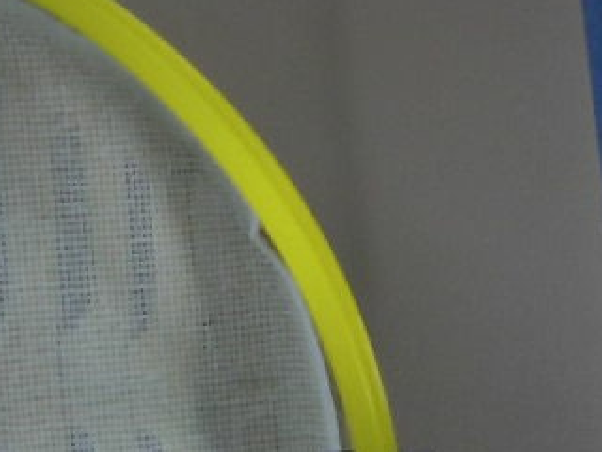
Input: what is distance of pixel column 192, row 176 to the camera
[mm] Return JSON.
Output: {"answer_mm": 164}
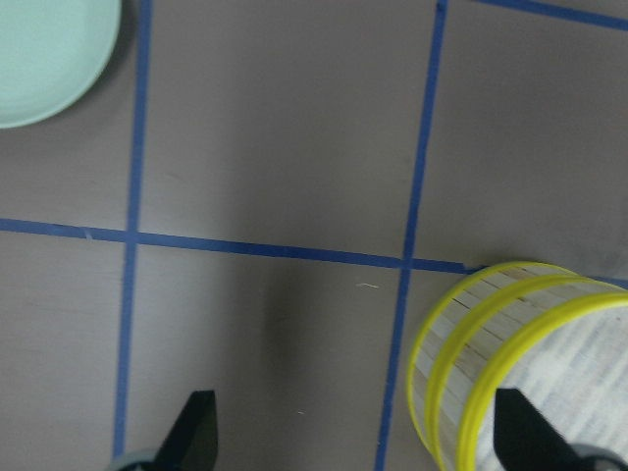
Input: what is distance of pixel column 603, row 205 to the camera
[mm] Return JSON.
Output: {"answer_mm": 442}
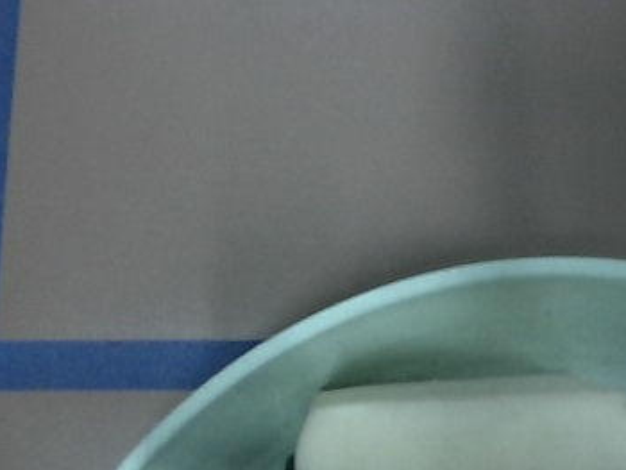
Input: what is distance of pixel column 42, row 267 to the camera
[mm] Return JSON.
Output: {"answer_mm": 181}
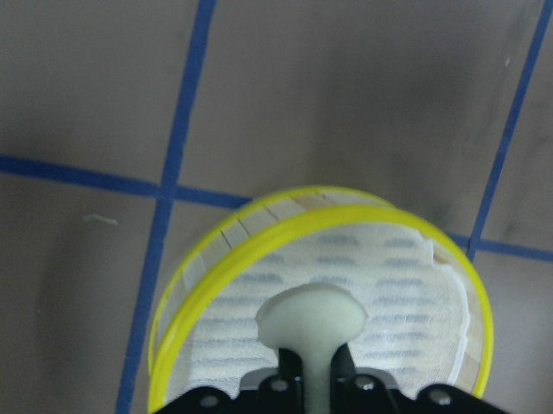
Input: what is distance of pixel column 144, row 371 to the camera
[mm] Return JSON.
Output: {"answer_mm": 251}
